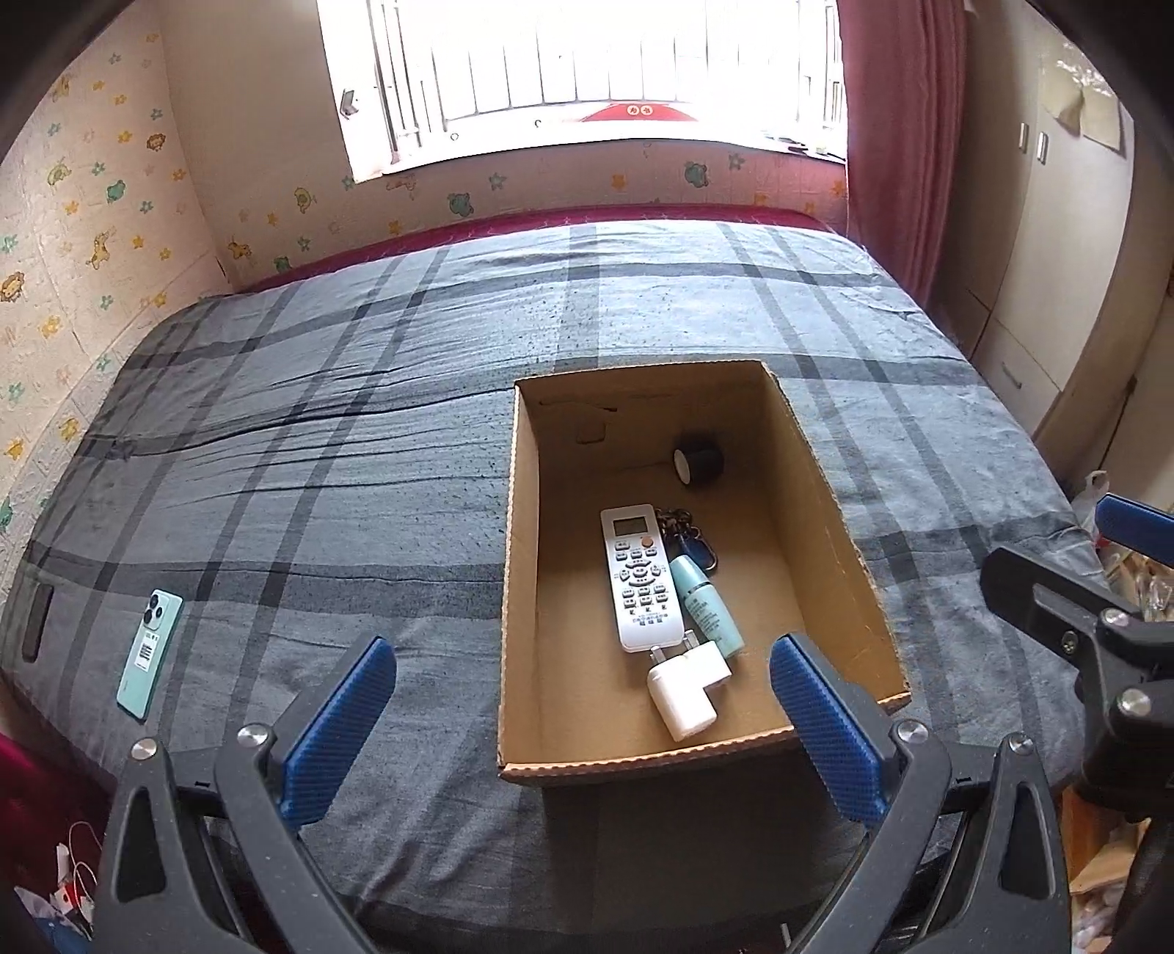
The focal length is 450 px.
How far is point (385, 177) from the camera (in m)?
1.007
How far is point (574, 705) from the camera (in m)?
0.306
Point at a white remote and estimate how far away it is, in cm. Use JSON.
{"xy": [650, 621], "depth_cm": 31.7}
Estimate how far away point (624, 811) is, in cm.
25.1
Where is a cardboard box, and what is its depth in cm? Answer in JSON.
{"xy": [596, 439], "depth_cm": 41.8}
